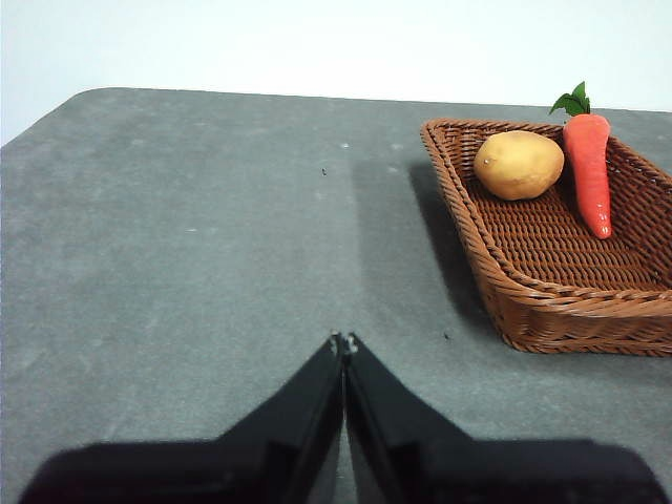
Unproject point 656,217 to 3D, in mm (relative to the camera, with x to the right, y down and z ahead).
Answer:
(245, -27, 376)

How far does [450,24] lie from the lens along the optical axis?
683 millimetres

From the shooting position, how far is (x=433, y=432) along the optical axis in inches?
3.16

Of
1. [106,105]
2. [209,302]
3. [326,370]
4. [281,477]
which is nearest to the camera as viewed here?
[281,477]

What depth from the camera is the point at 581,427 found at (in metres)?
0.253

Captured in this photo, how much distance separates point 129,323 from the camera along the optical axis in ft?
0.952

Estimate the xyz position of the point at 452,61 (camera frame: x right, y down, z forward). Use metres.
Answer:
(0.160, -0.284, 0.711)

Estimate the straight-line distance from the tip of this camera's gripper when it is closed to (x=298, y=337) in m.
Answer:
0.173

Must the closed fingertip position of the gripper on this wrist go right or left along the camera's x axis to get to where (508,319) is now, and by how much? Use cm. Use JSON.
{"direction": "right", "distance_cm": 9.7}

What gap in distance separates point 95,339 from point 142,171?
23.1 centimetres

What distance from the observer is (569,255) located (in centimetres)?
37.2

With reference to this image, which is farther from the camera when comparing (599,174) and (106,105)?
(106,105)

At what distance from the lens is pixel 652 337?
28.4 centimetres

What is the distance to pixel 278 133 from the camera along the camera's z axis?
0.578 metres

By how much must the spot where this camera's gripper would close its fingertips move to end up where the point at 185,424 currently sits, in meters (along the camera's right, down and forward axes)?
(-0.079, 0.055, 0.113)

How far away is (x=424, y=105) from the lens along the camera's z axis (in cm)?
72.1

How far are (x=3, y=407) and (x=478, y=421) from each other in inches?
9.45

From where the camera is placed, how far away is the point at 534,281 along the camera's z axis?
0.818 ft

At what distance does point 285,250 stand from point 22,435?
0.199 metres

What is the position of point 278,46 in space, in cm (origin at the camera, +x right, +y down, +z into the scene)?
(-9.3, -29.3, 68.0)

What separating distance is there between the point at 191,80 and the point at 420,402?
70.5 cm

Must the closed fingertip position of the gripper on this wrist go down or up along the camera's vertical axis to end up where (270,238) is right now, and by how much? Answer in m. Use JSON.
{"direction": "up", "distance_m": 0.041}

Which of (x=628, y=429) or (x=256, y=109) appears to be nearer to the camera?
(x=628, y=429)

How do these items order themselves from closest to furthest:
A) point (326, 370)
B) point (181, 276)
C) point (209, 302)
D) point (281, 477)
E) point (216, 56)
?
1. point (281, 477)
2. point (326, 370)
3. point (209, 302)
4. point (181, 276)
5. point (216, 56)

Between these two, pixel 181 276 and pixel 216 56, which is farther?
pixel 216 56

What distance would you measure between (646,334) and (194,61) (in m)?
0.644

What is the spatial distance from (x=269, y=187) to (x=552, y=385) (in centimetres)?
29.7
